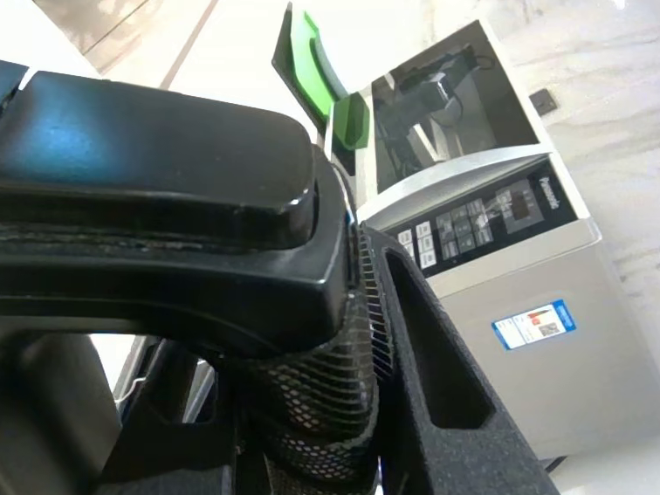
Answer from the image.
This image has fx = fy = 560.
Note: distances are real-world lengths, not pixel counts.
Prompt: What distance separates pixel 181,195 from pixel 172,422?
Response: 1.5 in.

Prompt: Between pixel 350,19 and pixel 471,91, how far is it?
Response: 37.1 in.

Prompt: Is pixel 134,277 at less than 3.4 in from the camera?
Response: Yes.

Prompt: What is the depth value of pixel 450,476?
Response: 2.8 in.

Prompt: please estimate depth for pixel 172,422
Response: 3.2 in.

Prompt: Note to self: check how much farther pixel 350,19 is from the camera than pixel 181,195.
Response: 58.6 in.

